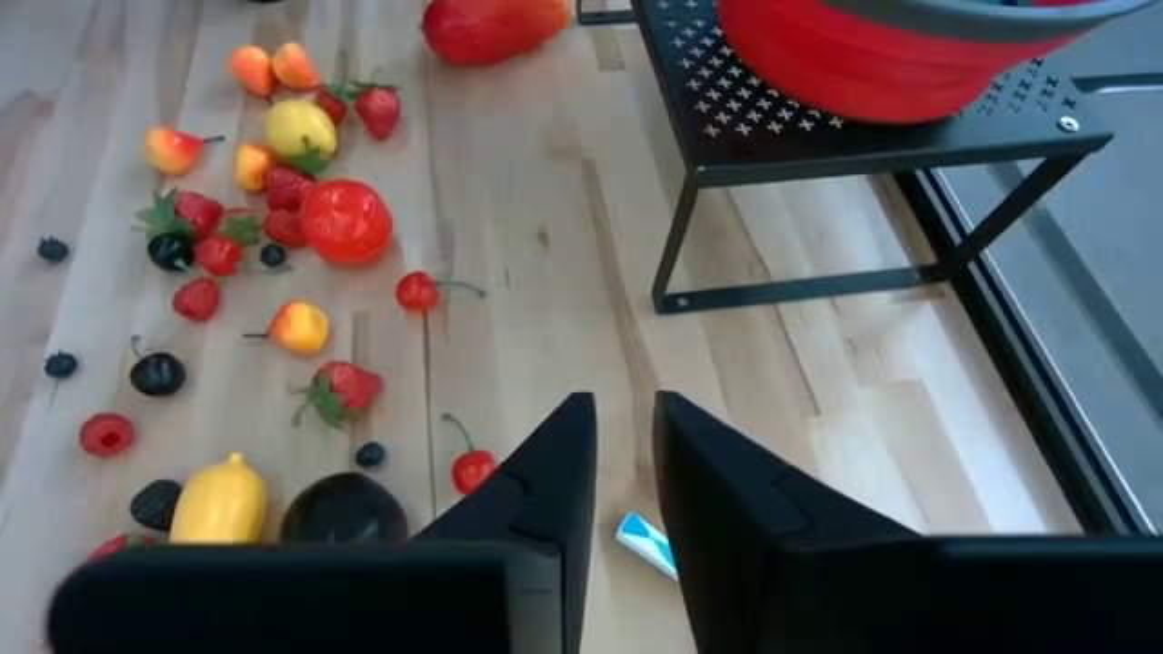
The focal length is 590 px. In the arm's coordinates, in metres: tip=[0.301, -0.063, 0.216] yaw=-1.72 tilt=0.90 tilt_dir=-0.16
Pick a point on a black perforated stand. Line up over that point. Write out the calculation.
Black perforated stand: at (756, 138)
Spot straight below the gripper: (591, 587)
Offset right in the image ≈ 0.074 m
Offset up in the image ≈ 0.175 m
Image right, in the arm's axes = (cos(yaw), sin(yaw)) = (cos(-1.72), sin(-1.72)) = (-0.149, -0.989)
Image up, in the arm's axes = (-sin(yaw), cos(yaw)) = (0.989, -0.149)
Move = offset right * image right + offset up * image up = 0.074 * (-0.149, -0.989) + 0.175 * (0.989, -0.149) = (0.162, -0.099) m
Target = tip + move = (0.301, -0.063) + (0.162, -0.099) = (0.463, -0.162) m
Length of the move = sqrt(0.162^2 + (-0.099)^2) = 0.190 m
Lined up already (within 0.02 m)? 0.190 >= 0.02, so no
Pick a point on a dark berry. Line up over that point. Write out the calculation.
Dark berry: at (155, 500)
Spot straight below the gripper: (591, 587)
Offset right in the image ≈ -0.219 m
Offset up in the image ≈ 0.036 m
Image right, in the arm's axes = (cos(yaw), sin(yaw)) = (cos(-1.72), sin(-1.72)) = (-0.149, -0.989)
Image up, in the arm's axes = (-sin(yaw), cos(yaw)) = (0.989, -0.149)
Move = offset right * image right + offset up * image up = -0.219 * (-0.149, -0.989) + 0.036 * (0.989, -0.149) = (0.068, 0.211) m
Target = tip + move = (0.301, -0.063) + (0.068, 0.211) = (0.369, 0.148) m
Length of the move = sqrt(0.068^2 + 0.211^2) = 0.222 m
Lined up already (within 0.02 m)? 0.222 >= 0.02, so no
